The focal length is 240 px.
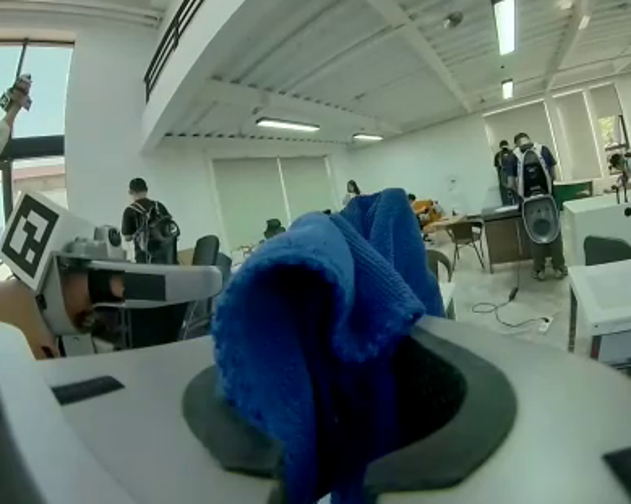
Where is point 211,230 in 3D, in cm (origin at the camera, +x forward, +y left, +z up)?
(431.0, 185.4, 32.1)

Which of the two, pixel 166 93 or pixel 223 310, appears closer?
pixel 223 310

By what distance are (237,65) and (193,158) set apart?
231.1cm

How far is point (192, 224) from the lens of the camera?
4.03 meters

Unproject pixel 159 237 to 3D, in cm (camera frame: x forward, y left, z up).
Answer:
(158.5, 106.4, 5.6)

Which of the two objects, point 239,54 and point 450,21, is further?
point 239,54

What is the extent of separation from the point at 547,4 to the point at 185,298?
3.46 m

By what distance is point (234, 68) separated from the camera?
2071mm

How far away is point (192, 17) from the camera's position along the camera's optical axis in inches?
69.65

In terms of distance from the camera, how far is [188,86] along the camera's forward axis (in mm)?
1867

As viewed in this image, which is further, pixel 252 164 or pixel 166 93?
pixel 252 164

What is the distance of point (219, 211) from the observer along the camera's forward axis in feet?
14.39

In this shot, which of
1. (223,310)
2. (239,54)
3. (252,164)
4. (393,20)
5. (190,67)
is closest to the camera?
(223,310)

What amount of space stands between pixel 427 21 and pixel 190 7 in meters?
2.63

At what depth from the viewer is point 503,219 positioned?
2252 mm

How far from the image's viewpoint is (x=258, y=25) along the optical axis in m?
1.48

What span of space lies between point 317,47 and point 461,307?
3009mm

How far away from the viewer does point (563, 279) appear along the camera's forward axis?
1.76m

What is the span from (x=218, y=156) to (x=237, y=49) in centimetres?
266.2

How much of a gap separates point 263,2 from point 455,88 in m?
3.38

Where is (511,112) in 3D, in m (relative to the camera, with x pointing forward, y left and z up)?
(3.285, -3.826, 2.553)

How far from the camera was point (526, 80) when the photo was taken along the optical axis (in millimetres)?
2658

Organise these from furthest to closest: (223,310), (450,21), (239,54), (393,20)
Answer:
(239,54)
(393,20)
(450,21)
(223,310)
